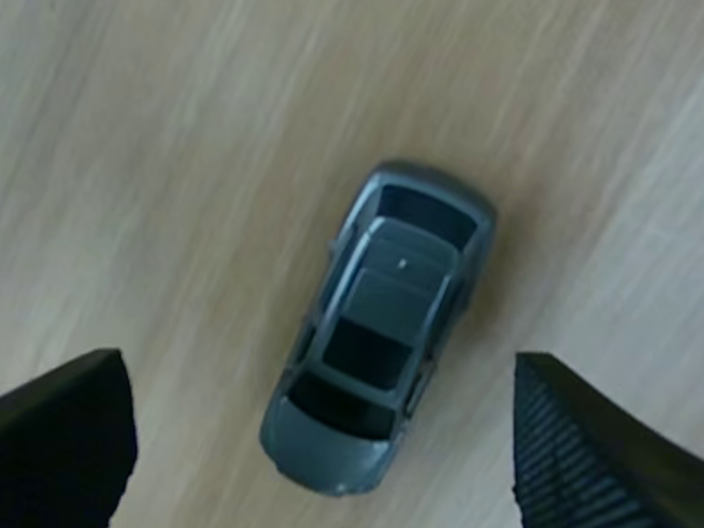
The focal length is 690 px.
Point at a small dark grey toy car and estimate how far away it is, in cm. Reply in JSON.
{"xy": [409, 249], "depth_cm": 12.2}
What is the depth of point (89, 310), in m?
0.15
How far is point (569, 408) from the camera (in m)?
0.09
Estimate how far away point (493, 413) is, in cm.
15.1
